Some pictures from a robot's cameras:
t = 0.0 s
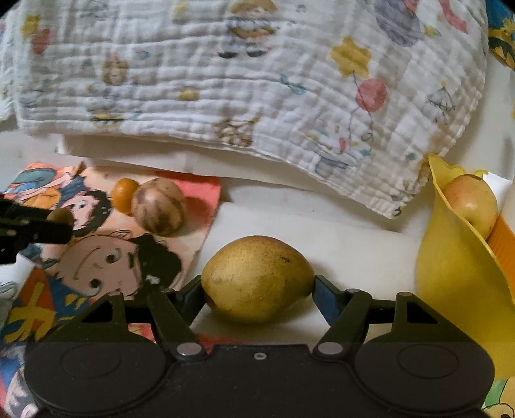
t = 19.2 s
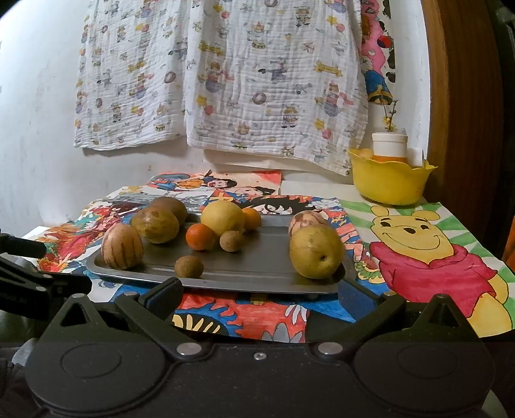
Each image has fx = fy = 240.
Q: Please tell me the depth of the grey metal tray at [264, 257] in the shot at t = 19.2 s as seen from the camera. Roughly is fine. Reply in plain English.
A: The grey metal tray at [264, 257] in the shot at t = 19.2 s sits 29 cm from the camera.
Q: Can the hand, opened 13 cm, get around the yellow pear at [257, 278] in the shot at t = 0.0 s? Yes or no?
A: Yes.
